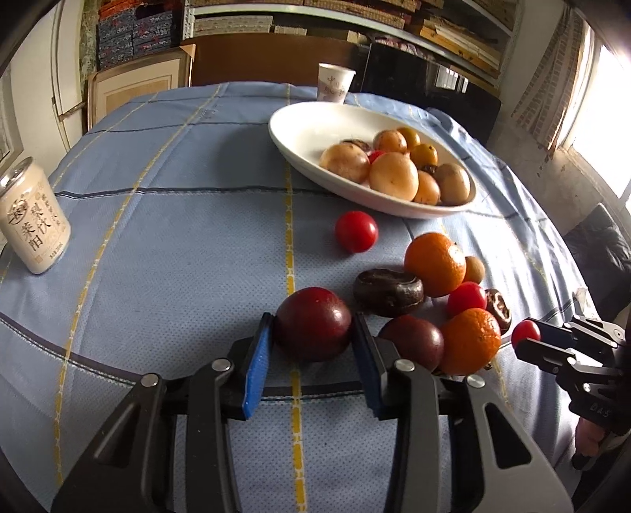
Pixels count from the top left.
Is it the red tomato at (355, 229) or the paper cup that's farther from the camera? paper cup
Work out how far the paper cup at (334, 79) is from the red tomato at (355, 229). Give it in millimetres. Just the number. 373
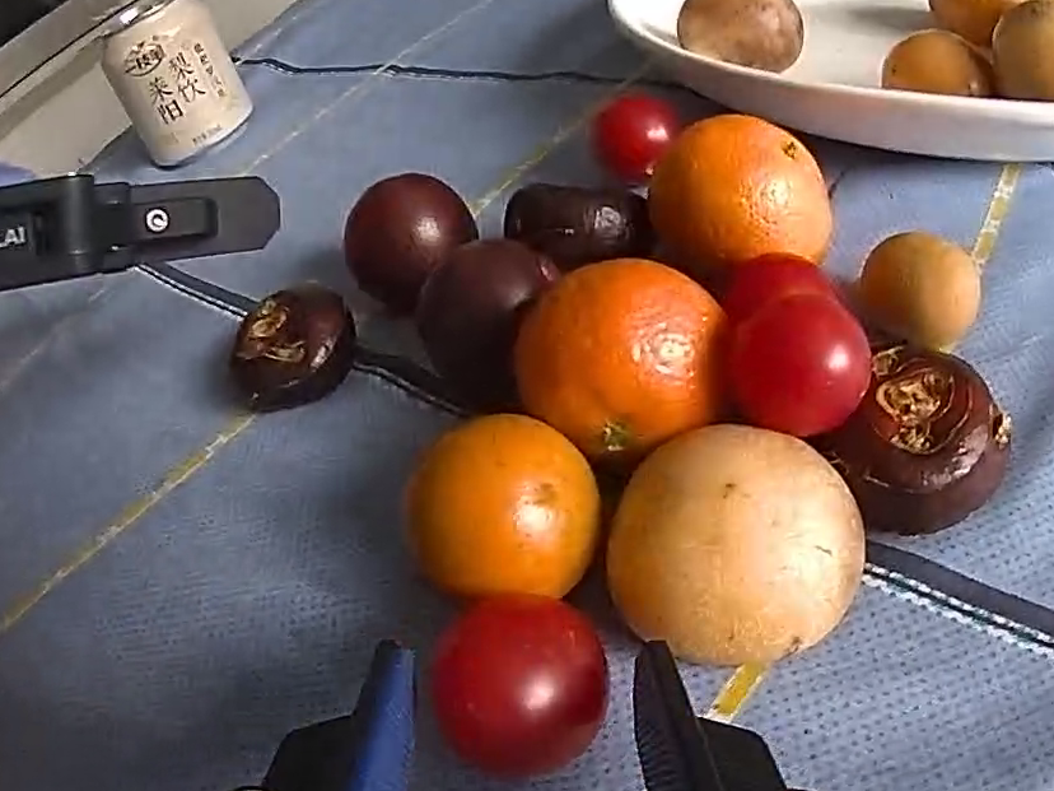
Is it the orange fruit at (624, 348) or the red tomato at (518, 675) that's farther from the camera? orange fruit
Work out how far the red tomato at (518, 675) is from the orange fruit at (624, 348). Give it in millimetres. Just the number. 63
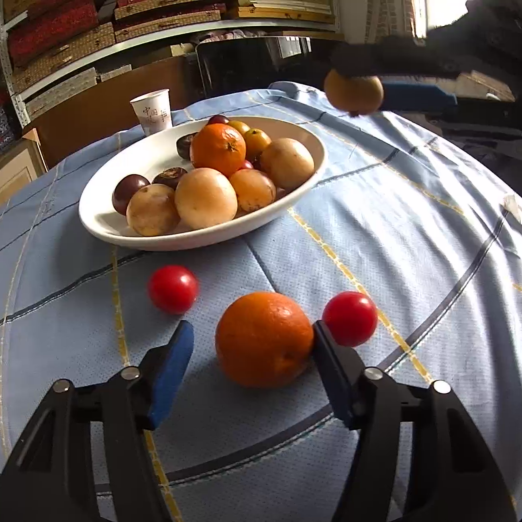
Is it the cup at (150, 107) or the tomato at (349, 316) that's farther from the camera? cup
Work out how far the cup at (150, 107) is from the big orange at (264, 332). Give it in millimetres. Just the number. 425
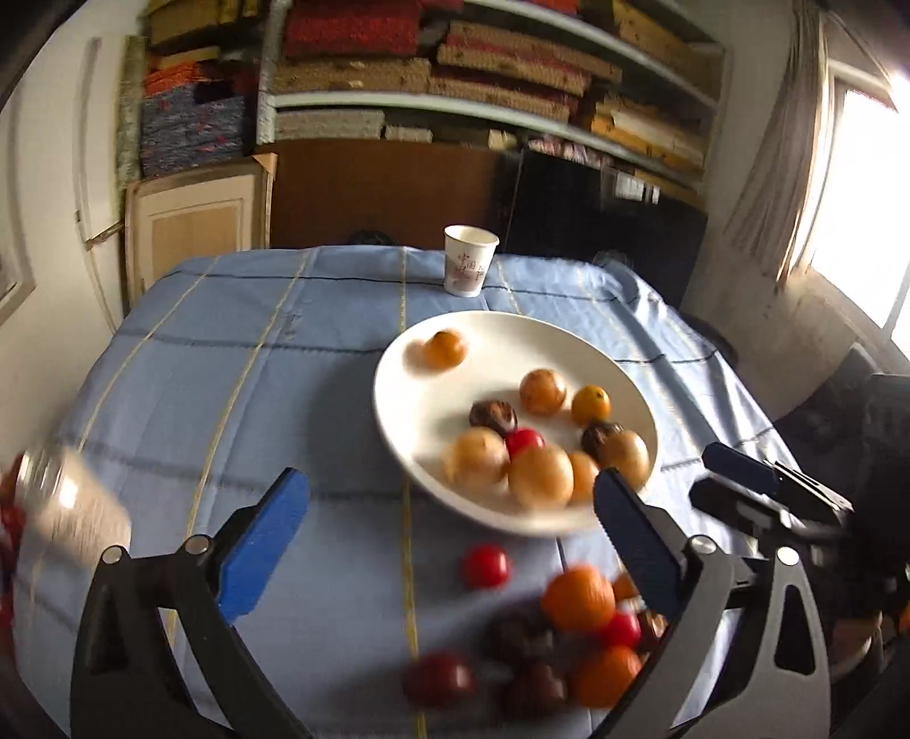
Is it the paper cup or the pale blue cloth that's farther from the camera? paper cup
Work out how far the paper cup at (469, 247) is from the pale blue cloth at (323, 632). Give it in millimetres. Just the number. 426
